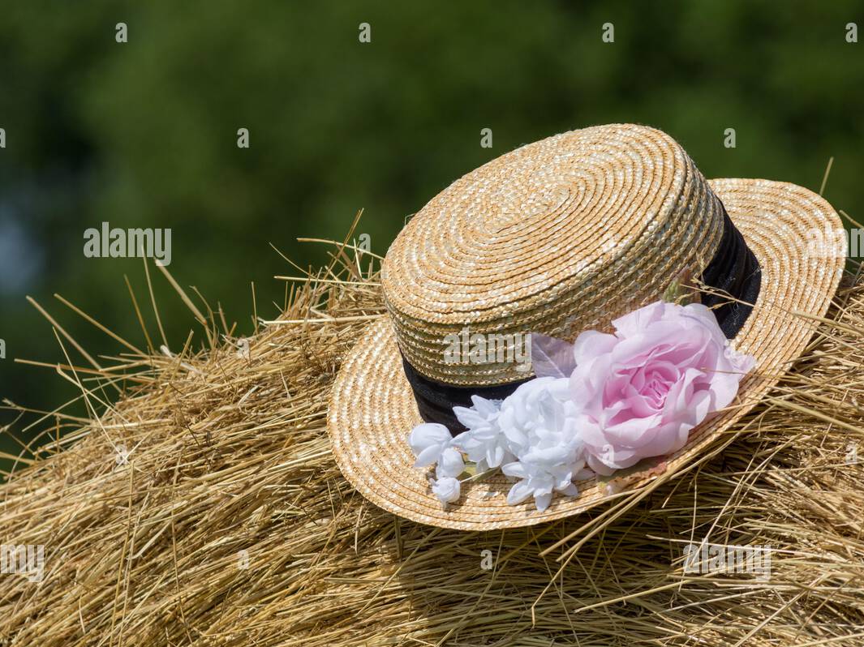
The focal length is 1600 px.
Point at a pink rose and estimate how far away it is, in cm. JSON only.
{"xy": [652, 382], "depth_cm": 81.3}
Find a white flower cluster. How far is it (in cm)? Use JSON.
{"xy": [511, 444], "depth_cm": 83.5}
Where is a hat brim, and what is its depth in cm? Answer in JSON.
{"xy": [766, 334], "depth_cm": 85.6}
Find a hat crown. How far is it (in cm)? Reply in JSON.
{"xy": [547, 248], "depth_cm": 86.2}
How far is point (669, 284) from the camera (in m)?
0.839
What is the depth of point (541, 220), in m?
0.885
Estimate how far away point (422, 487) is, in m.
0.890
